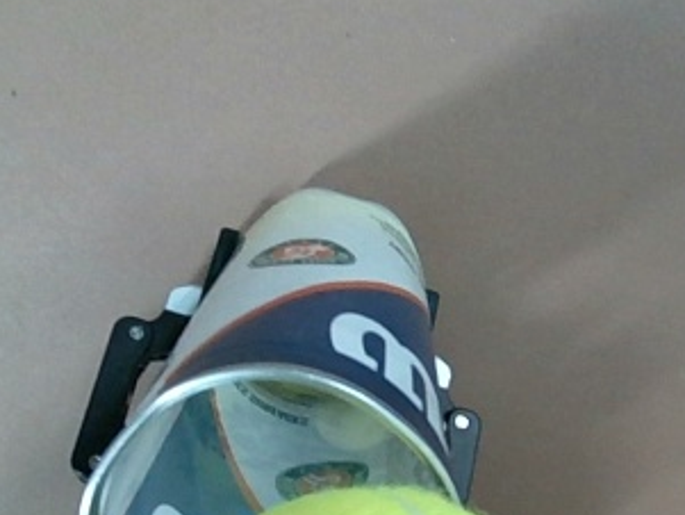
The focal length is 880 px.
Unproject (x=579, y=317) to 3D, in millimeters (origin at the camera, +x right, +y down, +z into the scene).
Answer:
(100, 25, 367)

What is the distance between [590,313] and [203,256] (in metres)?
0.163

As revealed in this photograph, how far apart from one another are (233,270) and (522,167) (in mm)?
160

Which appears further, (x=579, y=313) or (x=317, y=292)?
(x=579, y=313)

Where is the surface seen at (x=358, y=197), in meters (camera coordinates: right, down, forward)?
(0.007, -0.023, 0.359)

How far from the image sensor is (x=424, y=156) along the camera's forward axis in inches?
13.93

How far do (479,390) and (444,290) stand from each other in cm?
4.8

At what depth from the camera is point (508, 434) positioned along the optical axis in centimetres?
38.2

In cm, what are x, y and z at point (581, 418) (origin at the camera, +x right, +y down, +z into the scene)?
(10.6, 7.1, 37.8)

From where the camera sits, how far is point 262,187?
0.361 metres

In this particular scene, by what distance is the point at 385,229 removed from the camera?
305 mm

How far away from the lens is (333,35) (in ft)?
1.131

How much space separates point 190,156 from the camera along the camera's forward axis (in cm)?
35.9

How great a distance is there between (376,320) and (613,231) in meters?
0.189

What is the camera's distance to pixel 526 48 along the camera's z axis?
1.121 ft

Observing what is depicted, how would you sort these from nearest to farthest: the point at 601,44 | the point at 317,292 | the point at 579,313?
the point at 317,292, the point at 601,44, the point at 579,313

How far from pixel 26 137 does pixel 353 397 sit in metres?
0.242

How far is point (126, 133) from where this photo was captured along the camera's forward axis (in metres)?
0.358

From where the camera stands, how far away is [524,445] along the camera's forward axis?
383 millimetres

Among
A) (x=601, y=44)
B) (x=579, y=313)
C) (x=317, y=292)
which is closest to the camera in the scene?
(x=317, y=292)

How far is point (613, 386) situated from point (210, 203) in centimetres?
18.7

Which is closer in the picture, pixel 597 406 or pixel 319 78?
pixel 319 78

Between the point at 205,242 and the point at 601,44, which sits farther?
the point at 205,242
